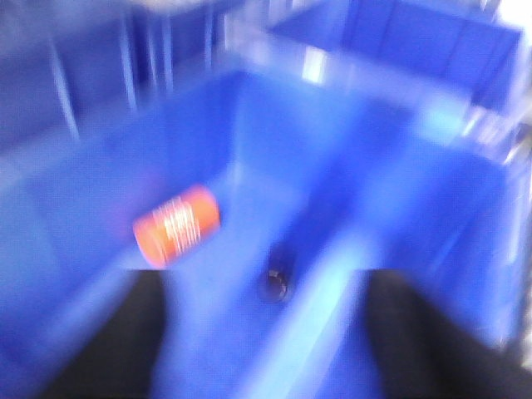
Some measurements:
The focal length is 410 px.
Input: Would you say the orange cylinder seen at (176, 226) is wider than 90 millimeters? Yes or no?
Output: No.
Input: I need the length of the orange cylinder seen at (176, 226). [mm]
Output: About 93 millimeters.
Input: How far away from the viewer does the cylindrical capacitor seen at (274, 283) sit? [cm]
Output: About 42.1 centimeters.
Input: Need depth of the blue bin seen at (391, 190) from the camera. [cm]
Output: About 46.5 centimeters.
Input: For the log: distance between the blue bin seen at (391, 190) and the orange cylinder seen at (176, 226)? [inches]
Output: About 9.4 inches.
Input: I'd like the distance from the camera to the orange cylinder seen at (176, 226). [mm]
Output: About 398 millimeters.
